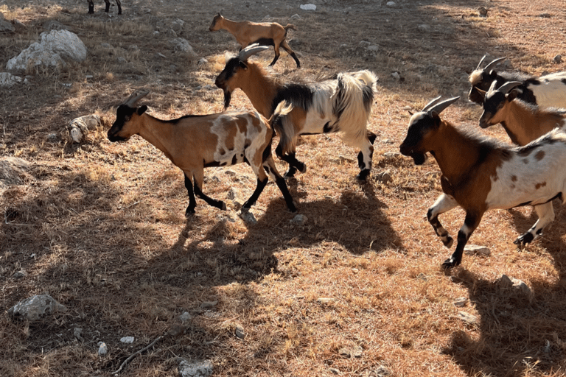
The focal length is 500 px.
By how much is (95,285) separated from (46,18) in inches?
463

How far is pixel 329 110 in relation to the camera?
22.9 feet

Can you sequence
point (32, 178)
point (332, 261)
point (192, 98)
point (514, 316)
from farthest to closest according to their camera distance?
point (192, 98) → point (32, 178) → point (332, 261) → point (514, 316)

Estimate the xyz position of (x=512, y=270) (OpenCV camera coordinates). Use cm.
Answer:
(241, 86, 520)

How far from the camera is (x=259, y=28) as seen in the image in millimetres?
12930

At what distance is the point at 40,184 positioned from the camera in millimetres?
6418

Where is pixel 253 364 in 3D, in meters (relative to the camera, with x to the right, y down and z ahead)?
(-0.23, 1.37, 3.85)

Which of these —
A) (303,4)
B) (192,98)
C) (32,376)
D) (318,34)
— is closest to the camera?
(32,376)

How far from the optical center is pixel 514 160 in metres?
5.01

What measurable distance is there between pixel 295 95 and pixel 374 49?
23.5 ft

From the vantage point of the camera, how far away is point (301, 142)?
848cm

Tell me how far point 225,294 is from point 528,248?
137 inches

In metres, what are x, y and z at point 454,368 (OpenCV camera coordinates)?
(1.35, 1.42, 3.92)

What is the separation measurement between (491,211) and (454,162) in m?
1.87

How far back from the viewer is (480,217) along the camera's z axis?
16.6 ft

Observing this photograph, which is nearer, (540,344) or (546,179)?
(540,344)

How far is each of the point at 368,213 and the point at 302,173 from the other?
4.44 ft

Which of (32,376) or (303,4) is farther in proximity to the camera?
(303,4)

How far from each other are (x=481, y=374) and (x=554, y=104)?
5.44m

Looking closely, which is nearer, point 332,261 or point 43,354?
point 43,354

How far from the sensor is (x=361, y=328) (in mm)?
4289

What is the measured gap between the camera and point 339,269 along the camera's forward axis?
5.17 metres

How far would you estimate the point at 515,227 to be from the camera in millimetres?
6109
